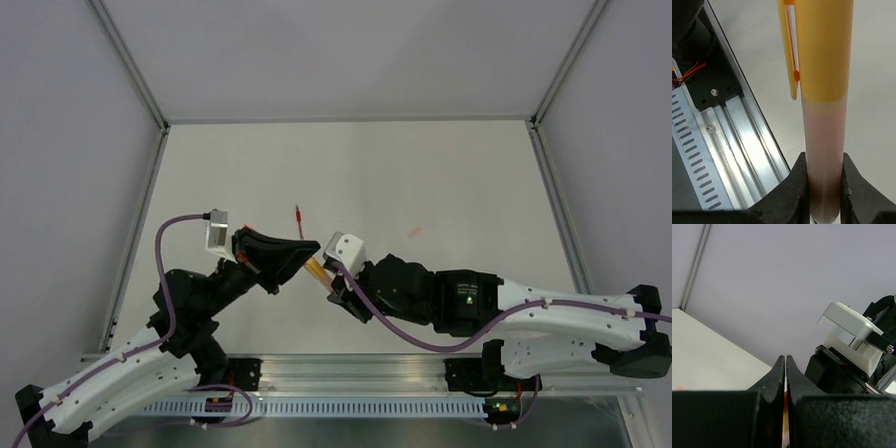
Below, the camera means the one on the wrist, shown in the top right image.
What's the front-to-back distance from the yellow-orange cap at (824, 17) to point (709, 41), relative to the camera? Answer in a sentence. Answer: From the viewpoint, point (709, 41) is farther than the yellow-orange cap at (824, 17) by approximately 0.364 m.
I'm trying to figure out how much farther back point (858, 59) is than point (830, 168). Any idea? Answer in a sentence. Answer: Relative to the camera, point (858, 59) is deeper than point (830, 168) by 0.310 m.
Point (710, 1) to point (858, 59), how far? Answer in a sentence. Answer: Point (710, 1) and point (858, 59) are 0.258 m apart.
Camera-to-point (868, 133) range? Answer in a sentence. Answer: The range from the camera to point (868, 133) is 0.385 m.
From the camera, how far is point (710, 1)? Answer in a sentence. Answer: The photo places point (710, 1) at a depth of 0.482 m.
